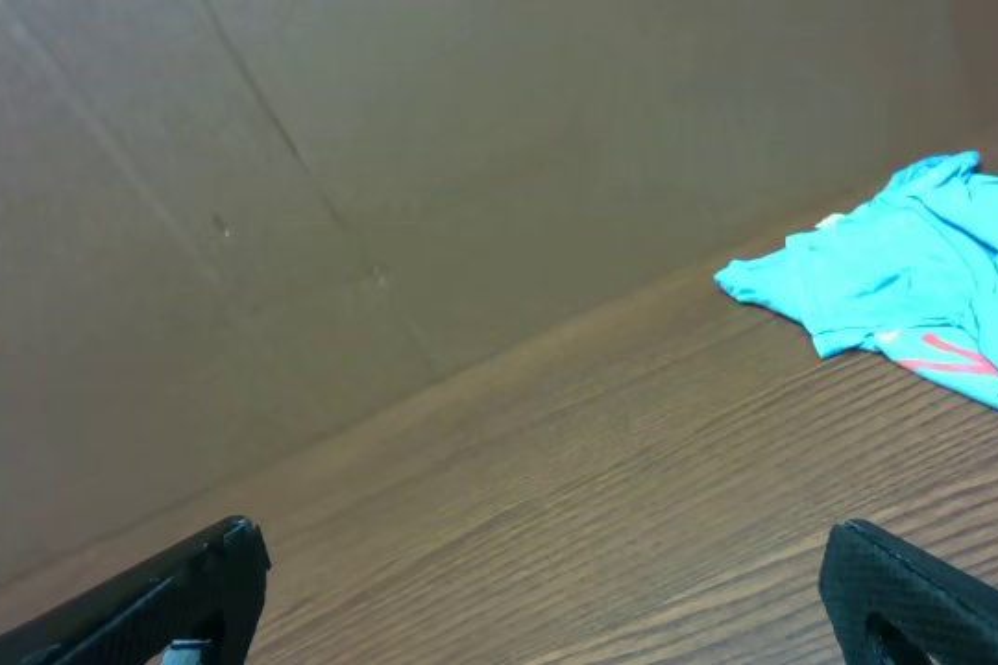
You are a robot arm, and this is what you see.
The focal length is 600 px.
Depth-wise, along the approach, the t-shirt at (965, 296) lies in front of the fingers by 29.1 cm.
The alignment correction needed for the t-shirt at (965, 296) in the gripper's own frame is 27.2 cm right and 6.9 cm down.
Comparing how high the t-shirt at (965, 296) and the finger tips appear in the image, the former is higher.
